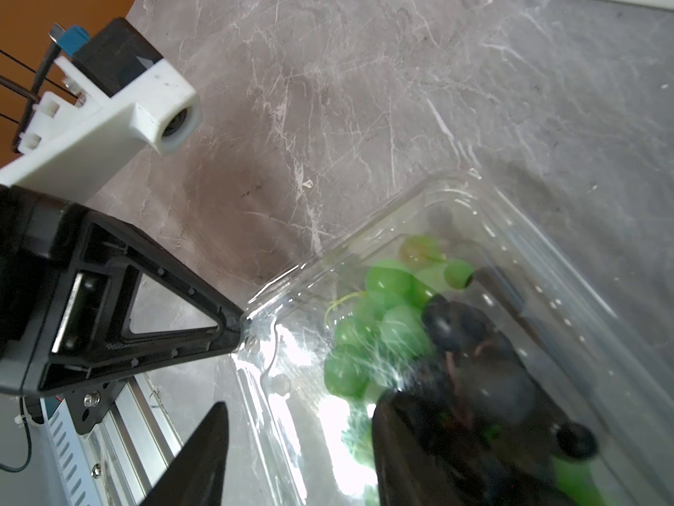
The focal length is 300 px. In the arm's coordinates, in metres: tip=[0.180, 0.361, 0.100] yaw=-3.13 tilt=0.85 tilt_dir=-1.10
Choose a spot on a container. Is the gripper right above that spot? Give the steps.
Container: pixel (564, 373)
Going straight down, the gripper lands at: (344, 398)
Offset right in the image: about 0.087 m
Offset up in the image: about 0.010 m
Image right, in the arm's axes = (cos(yaw), sin(yaw)) = (cos(-3.13), sin(-3.13)) = (-1.000, -0.012)
Image up, in the arm's axes = (-sin(yaw), cos(yaw)) = (0.012, -1.000)
Move = offset right * image right + offset up * image up = 0.087 * (-1.000, -0.012) + 0.010 * (0.012, -1.000) = (-0.087, -0.011) m
Goal = tip + move = (0.180, 0.361) + (-0.087, -0.011) = (0.093, 0.350) m
Distance to move = sqrt((-0.087)^2 + (-0.011)^2) = 0.088 m
Lined up (within 0.02 m)? 0.088 >= 0.02, so no
